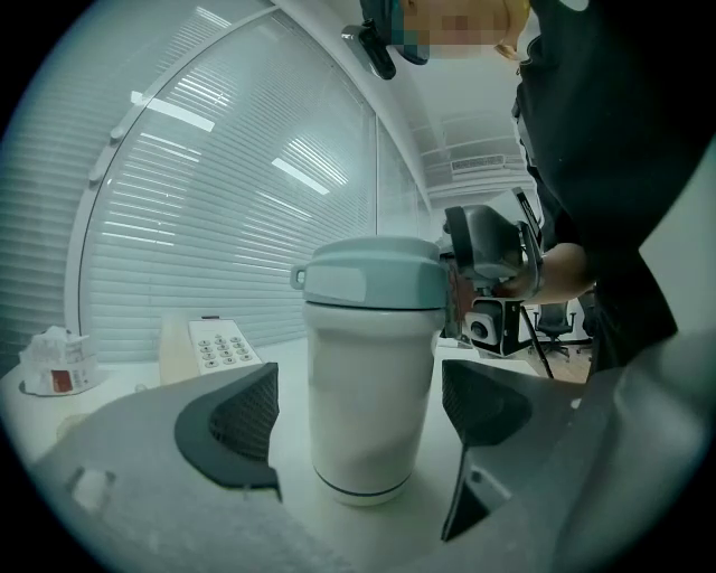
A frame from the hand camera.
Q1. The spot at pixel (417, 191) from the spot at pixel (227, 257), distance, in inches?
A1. 96.0 in

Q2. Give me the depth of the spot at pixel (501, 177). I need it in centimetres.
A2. 199.9 cm

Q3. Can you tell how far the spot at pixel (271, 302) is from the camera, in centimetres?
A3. 46.1 cm

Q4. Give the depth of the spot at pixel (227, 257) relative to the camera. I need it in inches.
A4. 14.0 in

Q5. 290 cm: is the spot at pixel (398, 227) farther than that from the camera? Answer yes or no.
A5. No

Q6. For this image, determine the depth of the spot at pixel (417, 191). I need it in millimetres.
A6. 2117 mm

